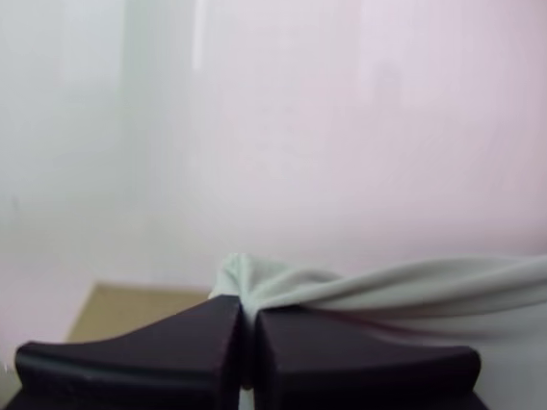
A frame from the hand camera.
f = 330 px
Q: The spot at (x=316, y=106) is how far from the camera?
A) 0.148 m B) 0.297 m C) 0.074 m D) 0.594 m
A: D
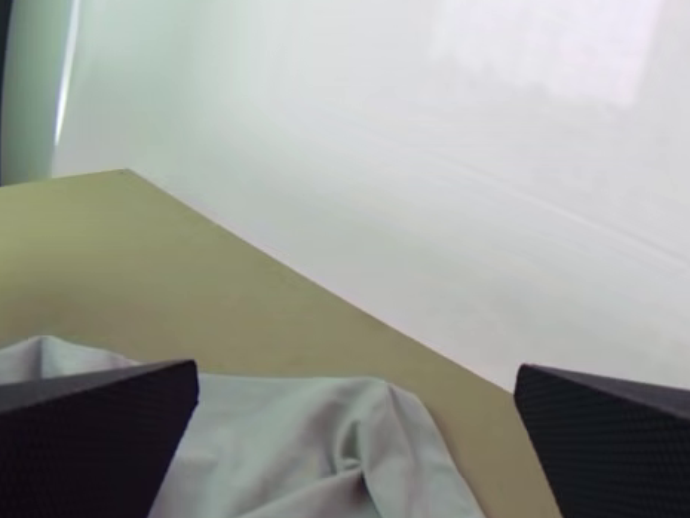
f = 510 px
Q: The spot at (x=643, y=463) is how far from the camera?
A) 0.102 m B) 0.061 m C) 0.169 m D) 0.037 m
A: B
